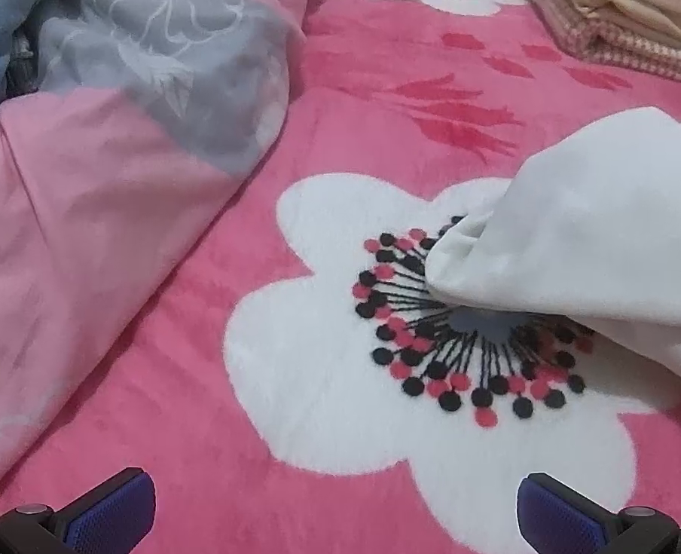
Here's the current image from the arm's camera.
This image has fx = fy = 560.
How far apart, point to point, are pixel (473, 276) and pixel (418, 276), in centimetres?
It's about 4.8 cm.
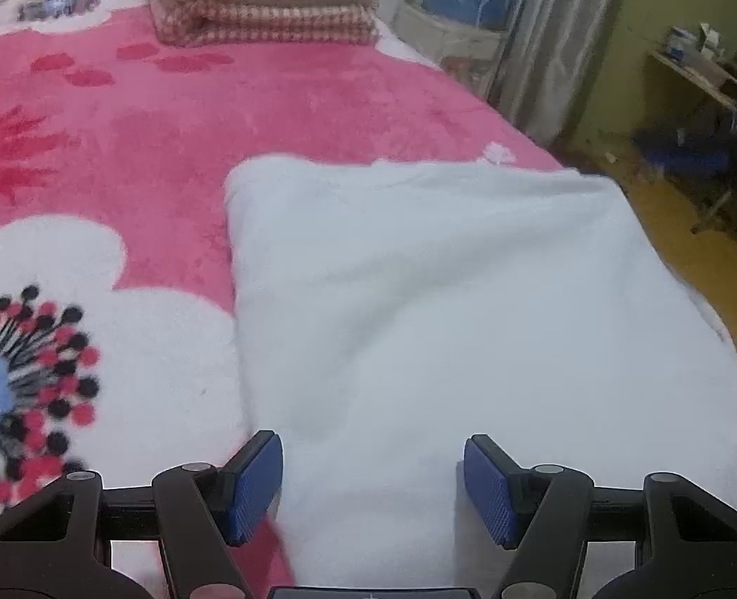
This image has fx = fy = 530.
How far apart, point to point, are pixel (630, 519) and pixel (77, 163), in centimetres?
It's about 33.9 cm.
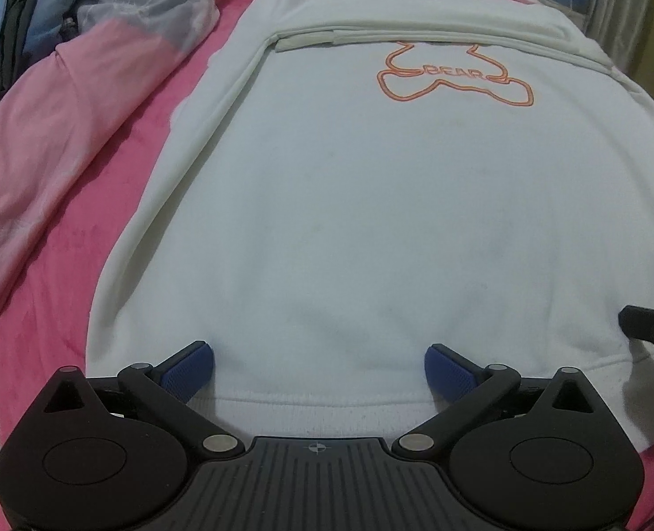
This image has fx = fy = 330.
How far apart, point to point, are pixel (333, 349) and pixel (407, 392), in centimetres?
It's about 3.9 cm.
